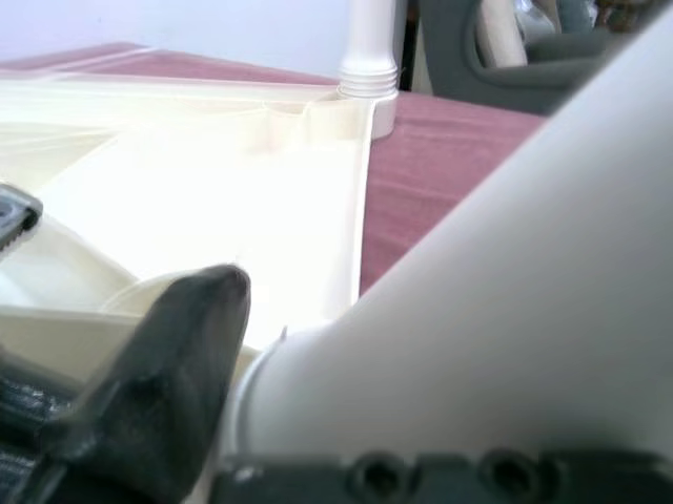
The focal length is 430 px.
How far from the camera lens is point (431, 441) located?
59mm

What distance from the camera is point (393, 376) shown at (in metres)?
0.063

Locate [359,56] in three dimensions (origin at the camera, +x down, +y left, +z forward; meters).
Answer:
(-0.169, -0.018, 0.377)

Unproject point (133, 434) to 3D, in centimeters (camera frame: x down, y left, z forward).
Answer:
(2.2, 2.4, 5.0)

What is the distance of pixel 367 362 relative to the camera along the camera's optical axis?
66 millimetres

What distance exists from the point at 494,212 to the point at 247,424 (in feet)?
0.167

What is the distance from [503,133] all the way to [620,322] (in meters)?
0.399

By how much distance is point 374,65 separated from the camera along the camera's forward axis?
37.3 centimetres

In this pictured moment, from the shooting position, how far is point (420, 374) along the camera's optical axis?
6.1cm

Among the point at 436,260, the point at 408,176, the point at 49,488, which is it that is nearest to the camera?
the point at 49,488

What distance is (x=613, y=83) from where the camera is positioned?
65mm

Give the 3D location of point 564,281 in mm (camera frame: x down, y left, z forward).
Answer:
(5, -30, 56)

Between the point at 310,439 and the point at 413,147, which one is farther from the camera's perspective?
the point at 413,147

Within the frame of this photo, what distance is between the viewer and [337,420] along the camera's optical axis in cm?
6.4

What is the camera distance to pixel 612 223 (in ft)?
0.181

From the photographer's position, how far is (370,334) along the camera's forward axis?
0.069 m

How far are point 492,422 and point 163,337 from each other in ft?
0.155

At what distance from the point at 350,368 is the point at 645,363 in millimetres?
39

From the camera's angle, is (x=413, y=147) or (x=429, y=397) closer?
(x=429, y=397)

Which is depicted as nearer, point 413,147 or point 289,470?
point 289,470

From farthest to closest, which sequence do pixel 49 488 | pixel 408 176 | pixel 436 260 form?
1. pixel 408 176
2. pixel 436 260
3. pixel 49 488

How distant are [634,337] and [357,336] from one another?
0.125 ft

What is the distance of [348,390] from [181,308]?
30 mm
